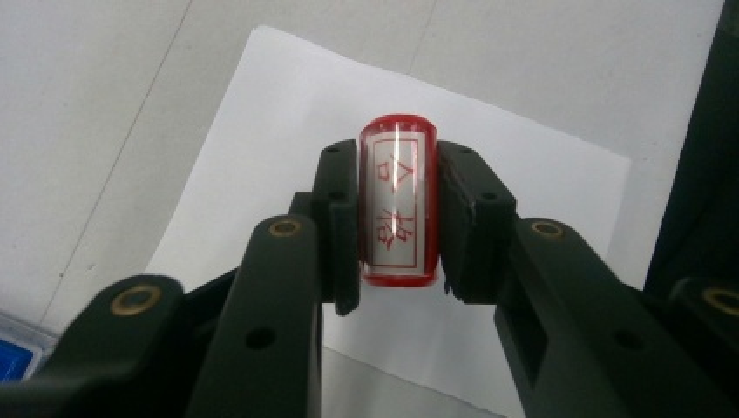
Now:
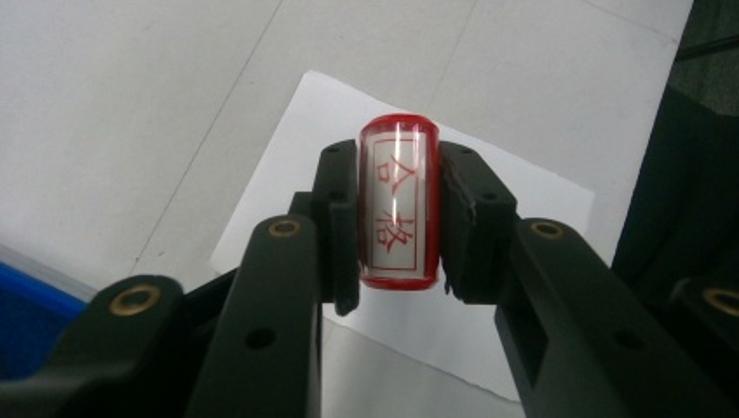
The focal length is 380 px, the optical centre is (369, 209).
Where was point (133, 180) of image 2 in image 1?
[51, 177]
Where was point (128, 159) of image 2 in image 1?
[42, 152]
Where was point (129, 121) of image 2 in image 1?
[41, 104]
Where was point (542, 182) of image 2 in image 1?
[562, 148]
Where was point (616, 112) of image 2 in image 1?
[655, 52]
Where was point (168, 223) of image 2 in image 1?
[96, 229]
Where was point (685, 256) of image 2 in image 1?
[733, 226]
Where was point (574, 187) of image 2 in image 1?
[603, 152]
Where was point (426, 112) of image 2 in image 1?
[409, 69]
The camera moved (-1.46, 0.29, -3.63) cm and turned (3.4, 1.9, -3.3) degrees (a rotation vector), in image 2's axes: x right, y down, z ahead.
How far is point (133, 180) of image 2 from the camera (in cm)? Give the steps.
Match in image 1: (51, 177)
Lens distortion: small
With the camera's turn undone = (51, 177) rotated by (-3.4, -1.9, 3.3) degrees = (32, 180)
Disparity in x = 32 - 133 = -101 px
Pixels from centre = 32 - 369 = -337 px
Depth = (focal length · move right - pixels from centre · move ahead) / disparity = (380 · (-1.46) - (-337) · (-3.63)) / (-101) = (-554.8 - 1223.31) / (-101) = -1778.11 / (-101) = 17.6 cm
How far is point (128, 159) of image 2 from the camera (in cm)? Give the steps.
Match in image 1: (42, 152)
Lens distortion: small
With the camera's turn undone = (42, 152) rotated by (-3.4, -1.9, 3.3) degrees = (26, 154)
Disparity in x = 26 - 128 = -102 px
Pixels from centre = 26 - 369 = -343 px
Depth = (focal length · move right - pixels from centre · move ahead) / disparity = (380 · (-1.46) - (-343) · (-3.63)) / (-102) = (-554.8 - 1245.09) / (-102) = -1799.89 / (-102) = 17.6 cm
